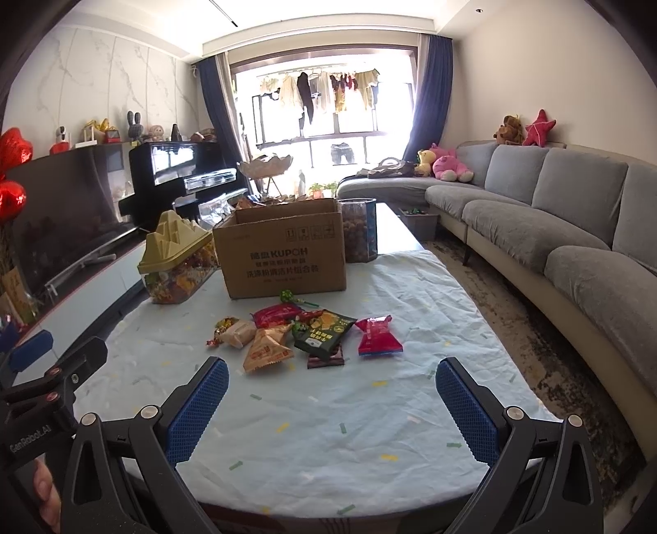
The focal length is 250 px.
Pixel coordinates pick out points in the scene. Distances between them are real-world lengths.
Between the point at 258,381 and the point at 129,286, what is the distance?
56.71 inches

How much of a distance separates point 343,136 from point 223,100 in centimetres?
230.9

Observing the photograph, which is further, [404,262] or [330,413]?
[404,262]

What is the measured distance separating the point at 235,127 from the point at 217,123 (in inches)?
9.93

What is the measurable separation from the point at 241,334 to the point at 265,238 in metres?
0.17

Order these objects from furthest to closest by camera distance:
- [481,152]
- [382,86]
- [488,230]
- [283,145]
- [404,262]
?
[283,145]
[382,86]
[481,152]
[488,230]
[404,262]

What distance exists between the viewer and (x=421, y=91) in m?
2.12

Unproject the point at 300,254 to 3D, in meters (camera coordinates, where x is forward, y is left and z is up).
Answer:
(0.433, 0.055, 0.050)

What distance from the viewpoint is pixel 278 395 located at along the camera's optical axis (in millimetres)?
269

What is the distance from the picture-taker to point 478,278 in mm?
1250

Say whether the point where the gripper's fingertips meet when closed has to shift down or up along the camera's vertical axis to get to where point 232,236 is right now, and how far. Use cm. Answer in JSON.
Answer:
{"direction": "up", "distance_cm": 11.8}

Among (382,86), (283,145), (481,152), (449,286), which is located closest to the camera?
(449,286)

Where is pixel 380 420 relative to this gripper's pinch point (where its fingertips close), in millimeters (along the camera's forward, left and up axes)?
(98, -48, -103)

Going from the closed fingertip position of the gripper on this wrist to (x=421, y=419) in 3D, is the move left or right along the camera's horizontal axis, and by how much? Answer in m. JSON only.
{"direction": "right", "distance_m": 0.090}

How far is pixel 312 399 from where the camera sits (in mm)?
261

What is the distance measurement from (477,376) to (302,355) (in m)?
0.23

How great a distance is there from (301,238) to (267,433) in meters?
0.30

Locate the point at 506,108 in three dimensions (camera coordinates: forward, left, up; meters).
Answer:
(1.496, -1.616, 1.619)

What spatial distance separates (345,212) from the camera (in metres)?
0.54

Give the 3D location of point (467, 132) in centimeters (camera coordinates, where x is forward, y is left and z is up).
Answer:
(232.6, -161.7, 180.4)

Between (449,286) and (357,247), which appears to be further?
(357,247)

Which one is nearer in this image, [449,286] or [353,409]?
[353,409]

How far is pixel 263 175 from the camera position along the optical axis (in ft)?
2.42

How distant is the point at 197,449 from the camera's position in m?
0.20

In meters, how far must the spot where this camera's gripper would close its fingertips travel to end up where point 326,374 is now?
0.18

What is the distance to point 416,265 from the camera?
21.29 inches

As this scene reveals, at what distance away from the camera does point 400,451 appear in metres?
0.19
